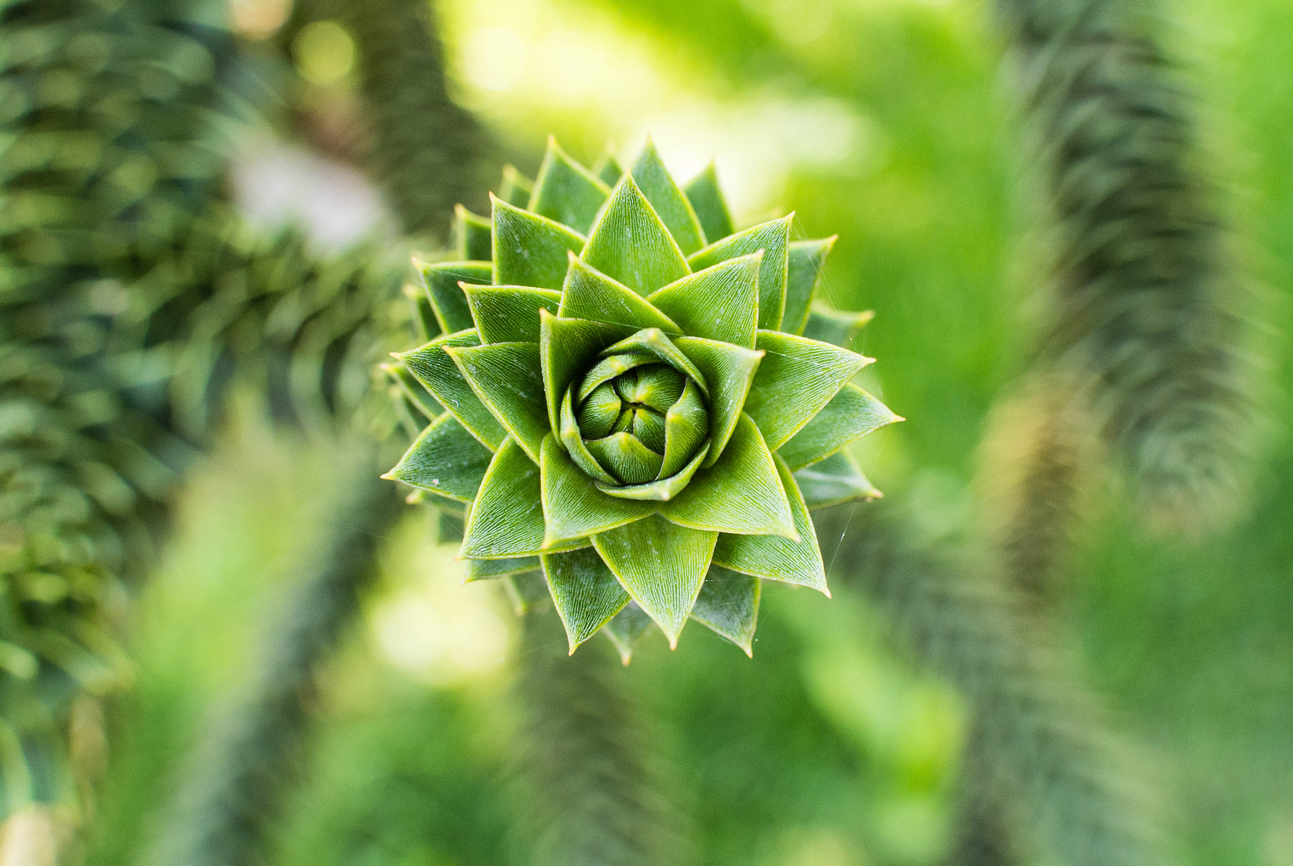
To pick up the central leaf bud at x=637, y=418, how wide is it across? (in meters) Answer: 0.021
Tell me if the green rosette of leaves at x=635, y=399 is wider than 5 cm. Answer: yes
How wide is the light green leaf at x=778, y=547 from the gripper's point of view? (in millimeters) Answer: 17
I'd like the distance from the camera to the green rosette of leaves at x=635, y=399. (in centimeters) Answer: 15.5
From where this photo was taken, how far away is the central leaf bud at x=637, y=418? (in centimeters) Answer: 15.4
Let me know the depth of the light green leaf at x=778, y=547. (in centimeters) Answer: 14.5
